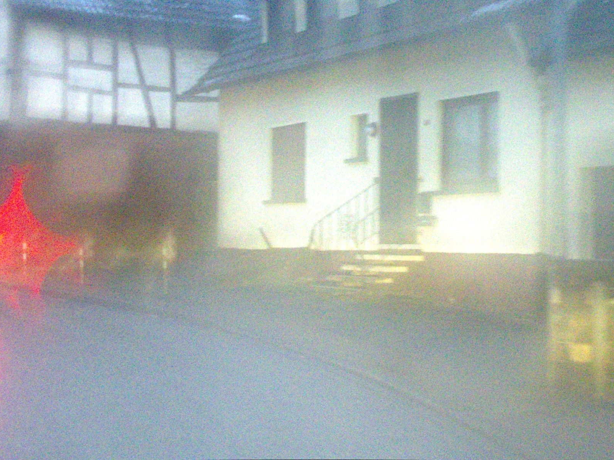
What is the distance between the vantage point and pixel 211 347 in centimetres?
1389

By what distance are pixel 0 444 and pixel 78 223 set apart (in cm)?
1777

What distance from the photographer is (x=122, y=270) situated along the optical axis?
26590 mm

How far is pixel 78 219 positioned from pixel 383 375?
15730 millimetres

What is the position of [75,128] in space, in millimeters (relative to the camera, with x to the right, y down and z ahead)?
(-4600, -2009, 26097)

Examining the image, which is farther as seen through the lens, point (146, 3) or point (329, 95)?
point (146, 3)

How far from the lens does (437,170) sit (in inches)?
763

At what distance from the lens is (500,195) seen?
58.8 ft

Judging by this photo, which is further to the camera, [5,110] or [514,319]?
[5,110]

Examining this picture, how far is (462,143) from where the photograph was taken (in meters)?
19.3

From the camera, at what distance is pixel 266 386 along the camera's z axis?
11.1 meters

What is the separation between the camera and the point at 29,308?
18.2 m

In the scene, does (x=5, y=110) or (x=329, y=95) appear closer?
(x=329, y=95)

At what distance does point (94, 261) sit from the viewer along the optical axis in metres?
22.7

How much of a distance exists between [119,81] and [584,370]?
18.3 metres

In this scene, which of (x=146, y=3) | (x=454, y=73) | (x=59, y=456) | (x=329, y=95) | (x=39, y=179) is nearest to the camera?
(x=59, y=456)

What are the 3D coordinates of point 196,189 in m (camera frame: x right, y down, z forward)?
(-2.31, -0.83, 27.45)

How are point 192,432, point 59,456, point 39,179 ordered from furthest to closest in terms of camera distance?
point 39,179
point 192,432
point 59,456

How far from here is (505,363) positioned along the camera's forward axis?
12.5 m

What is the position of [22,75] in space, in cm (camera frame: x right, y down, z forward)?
(-563, -304, 2598)

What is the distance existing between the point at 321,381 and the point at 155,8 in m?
17.5

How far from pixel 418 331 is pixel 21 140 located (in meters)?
12.7

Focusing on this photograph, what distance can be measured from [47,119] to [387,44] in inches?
330
